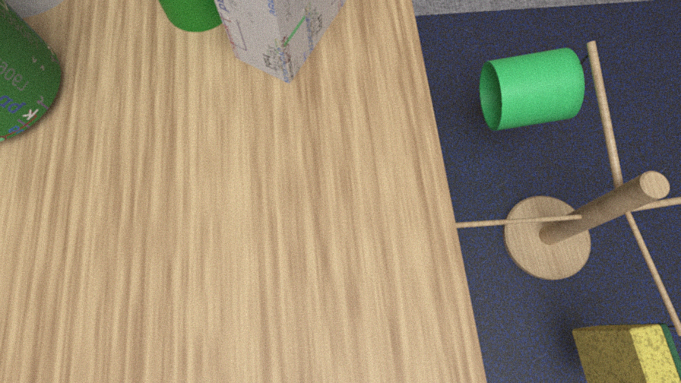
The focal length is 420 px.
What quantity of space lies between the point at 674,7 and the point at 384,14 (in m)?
0.742

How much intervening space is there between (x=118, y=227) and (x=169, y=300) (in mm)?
49

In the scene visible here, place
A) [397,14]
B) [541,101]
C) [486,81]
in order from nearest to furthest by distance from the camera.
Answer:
[397,14]
[541,101]
[486,81]

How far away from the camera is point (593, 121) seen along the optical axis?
0.658 m

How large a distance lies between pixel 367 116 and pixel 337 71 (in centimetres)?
3.5

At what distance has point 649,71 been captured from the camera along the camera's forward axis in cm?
68.8

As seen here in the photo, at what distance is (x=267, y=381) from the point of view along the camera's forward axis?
0.657 feet

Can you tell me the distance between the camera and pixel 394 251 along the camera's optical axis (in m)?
0.220

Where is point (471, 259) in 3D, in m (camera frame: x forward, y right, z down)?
(0.588, 0.182, 0.094)

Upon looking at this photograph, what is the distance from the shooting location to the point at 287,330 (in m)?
0.208

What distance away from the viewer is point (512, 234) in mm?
586

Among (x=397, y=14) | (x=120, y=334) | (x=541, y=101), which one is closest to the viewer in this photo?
(x=120, y=334)

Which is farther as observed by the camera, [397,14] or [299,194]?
[397,14]

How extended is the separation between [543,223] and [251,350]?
1.662 feet

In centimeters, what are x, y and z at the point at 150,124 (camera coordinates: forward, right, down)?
(24.4, -10.9, -3.9)

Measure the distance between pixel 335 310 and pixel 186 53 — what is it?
177 millimetres

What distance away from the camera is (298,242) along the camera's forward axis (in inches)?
8.73

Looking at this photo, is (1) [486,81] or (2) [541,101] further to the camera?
(1) [486,81]

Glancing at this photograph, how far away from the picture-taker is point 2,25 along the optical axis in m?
0.204

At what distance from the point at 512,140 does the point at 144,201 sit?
564mm

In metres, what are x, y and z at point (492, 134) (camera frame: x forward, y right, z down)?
(0.651, 0.232, -0.088)

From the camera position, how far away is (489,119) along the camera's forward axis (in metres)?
0.541
